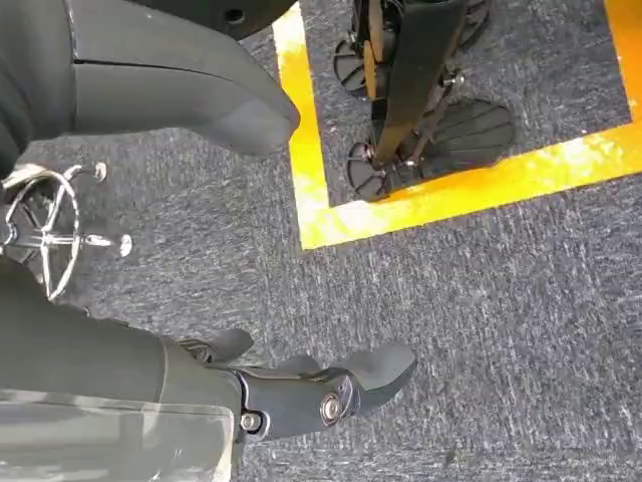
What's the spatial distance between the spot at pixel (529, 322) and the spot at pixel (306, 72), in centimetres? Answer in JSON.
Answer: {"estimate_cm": 55.0}
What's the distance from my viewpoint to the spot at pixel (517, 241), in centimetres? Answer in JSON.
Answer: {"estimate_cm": 60.2}
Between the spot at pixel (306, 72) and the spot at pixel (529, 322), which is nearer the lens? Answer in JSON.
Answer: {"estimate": "spot at pixel (529, 322)"}
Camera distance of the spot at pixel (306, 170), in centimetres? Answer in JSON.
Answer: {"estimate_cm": 76.8}
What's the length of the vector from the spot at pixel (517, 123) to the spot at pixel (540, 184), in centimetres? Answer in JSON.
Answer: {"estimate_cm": 9.2}
